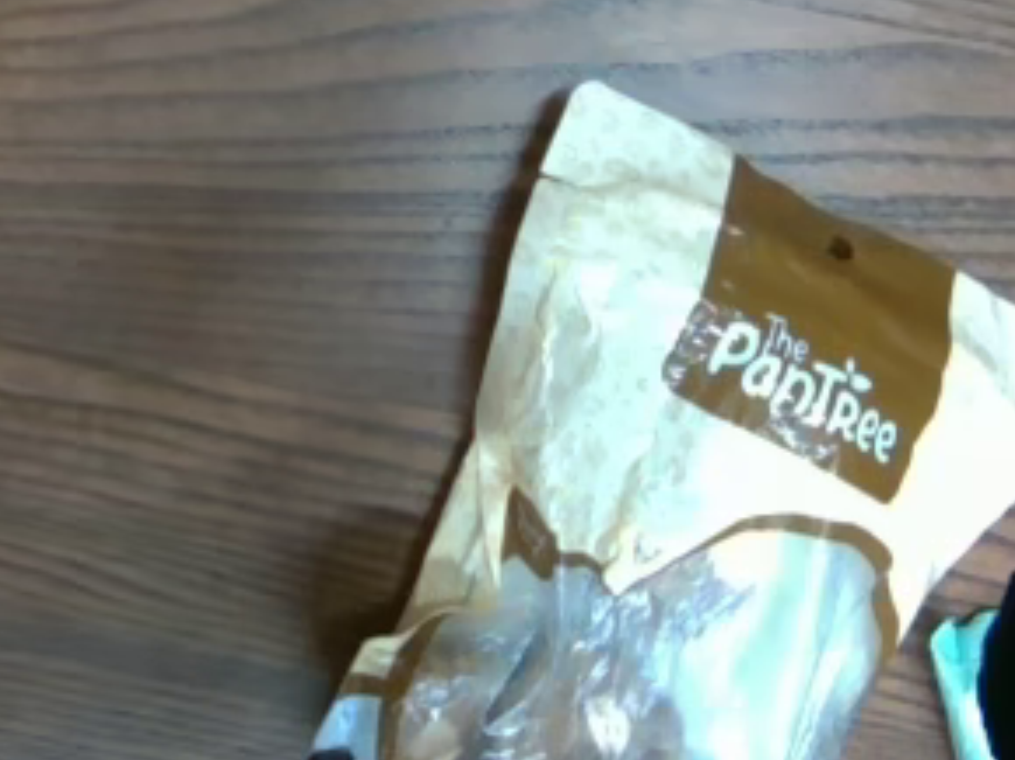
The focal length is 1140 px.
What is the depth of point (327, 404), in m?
0.30
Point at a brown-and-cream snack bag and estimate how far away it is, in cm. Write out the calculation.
Pixel: (775, 397)
Endpoints: (460, 469), (896, 642)
Apparent size = √((896 - 460)² + (642 - 469)²) = 469 px
Physical size ≈ 11.5 cm
Distance = focal length · physical size / apparent size = 1140 · 11.5 / 469 = 28.0 cm
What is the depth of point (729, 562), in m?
0.26
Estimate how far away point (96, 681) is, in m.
0.30
